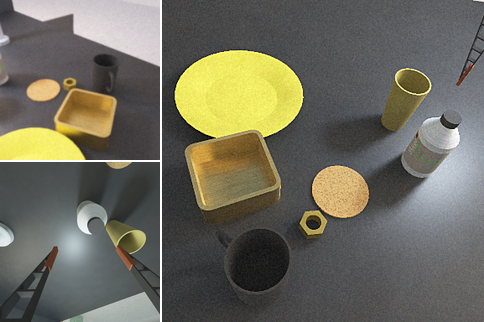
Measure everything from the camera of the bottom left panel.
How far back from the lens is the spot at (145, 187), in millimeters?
Looks like 230 mm.
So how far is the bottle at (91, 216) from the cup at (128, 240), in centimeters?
They're about 15.4 cm apart.
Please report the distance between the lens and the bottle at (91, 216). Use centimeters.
It's roughly 15.0 cm from the lens.
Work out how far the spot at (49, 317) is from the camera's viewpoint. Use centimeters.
Somewhere near 71.5 cm.
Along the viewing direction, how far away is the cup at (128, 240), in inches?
That's 9.3 in.
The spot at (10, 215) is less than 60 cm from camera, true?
yep
